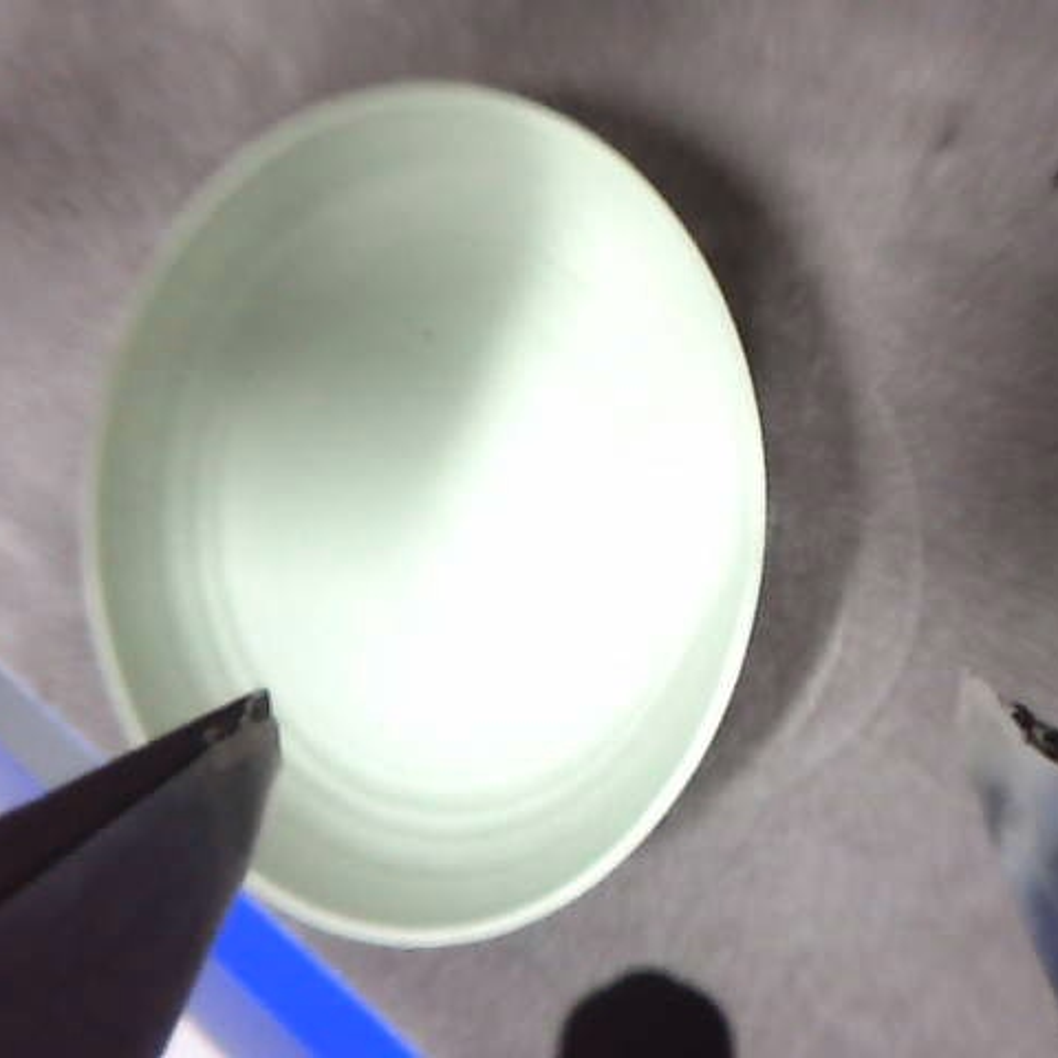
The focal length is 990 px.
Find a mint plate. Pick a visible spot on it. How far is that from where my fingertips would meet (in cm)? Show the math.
Where the fingertips would meet: at (629, 717), depth: about 13.4 cm
Mint plate: at (439, 488), depth: about 25.0 cm
Forward = object depth - fingertip depth = 25.0 - 13.4 = 11.6 cm
Right of the fingertips: about -4.8 cm
Down from the fingertips: about -3.5 cm
Distance = sqrt(forward^2 + right^2 + down^2) = sqrt(11.6^2 + (-4.8)^2 + (-3.5)^2) = 13.0 cm
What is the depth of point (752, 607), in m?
0.193
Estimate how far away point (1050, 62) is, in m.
0.195
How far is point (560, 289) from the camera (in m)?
0.233
